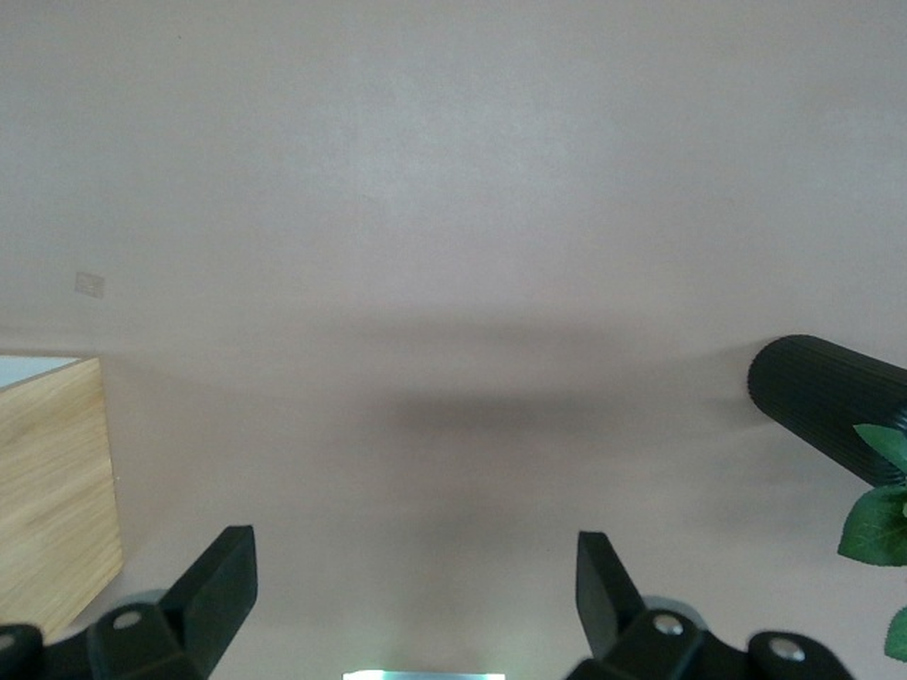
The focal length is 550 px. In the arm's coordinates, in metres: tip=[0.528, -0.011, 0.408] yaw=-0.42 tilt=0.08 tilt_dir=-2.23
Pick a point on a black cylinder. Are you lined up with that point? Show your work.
Black cylinder: pixel (814, 386)
Going straight down, the gripper lands at: (450, 322)
Offset right in the image ~ 0.319 m
Offset up in the image ~ -0.045 m
Image right, in the arm's axes = (cos(yaw), sin(yaw)) = (cos(-0.42), sin(-0.42)) = (0.913, -0.408)
Image up, in the arm's axes = (-sin(yaw), cos(yaw)) = (0.408, 0.913)
Move = offset right * image right + offset up * image up = 0.319 * (0.913, -0.408) + (-0.045) * (0.408, 0.913) = (0.273, -0.171) m
Target = tip + move = (0.528, -0.011) + (0.273, -0.171) = (0.801, -0.182) m
Distance to move = sqrt(0.273**2 + (-0.171)**2) = 0.322 m
Lined up (within 0.02 m)? 0.322 >= 0.02, so no
